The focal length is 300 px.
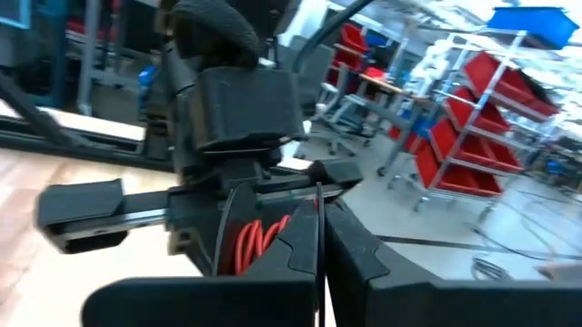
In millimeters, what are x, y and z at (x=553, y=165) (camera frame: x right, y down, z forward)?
(4222, 13, 4709)

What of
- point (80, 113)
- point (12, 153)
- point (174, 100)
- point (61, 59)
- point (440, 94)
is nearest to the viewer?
point (174, 100)

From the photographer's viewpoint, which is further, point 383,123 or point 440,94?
point 383,123

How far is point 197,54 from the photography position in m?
0.18

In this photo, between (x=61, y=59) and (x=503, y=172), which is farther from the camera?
(x=503, y=172)

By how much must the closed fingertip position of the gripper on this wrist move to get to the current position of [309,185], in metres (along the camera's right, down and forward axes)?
(0.002, -0.004, 0.099)

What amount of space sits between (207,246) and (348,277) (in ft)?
0.35

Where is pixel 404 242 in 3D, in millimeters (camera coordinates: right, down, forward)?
(849, 586, 2227)

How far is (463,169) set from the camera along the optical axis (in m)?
2.99

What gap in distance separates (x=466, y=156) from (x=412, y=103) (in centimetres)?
86.2

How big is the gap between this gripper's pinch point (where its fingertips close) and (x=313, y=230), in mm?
29

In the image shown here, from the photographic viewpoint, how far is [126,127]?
0.62 m

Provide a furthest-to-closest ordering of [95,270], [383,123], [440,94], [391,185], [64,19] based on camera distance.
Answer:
[383,123] → [391,185] → [440,94] → [64,19] → [95,270]

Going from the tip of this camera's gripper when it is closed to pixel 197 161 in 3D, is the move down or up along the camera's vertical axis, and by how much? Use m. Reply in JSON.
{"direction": "up", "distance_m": 0.021}

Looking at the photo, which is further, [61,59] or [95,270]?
[61,59]

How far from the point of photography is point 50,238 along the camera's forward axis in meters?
0.14

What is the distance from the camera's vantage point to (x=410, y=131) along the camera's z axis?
3264mm

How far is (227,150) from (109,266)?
260mm

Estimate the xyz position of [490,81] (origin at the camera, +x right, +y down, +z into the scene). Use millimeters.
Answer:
(1686, -712, 2478)

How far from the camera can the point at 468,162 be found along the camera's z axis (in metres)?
2.84

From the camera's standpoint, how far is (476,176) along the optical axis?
3156 mm

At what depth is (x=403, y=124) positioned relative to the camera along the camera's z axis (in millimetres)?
3317

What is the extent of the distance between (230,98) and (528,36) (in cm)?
318.2

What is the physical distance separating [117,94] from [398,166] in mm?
2981

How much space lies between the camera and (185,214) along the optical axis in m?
0.15

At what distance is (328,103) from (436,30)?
109.48 inches

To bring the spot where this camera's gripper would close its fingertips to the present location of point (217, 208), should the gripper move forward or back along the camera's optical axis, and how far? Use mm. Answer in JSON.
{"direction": "forward", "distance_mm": 53}
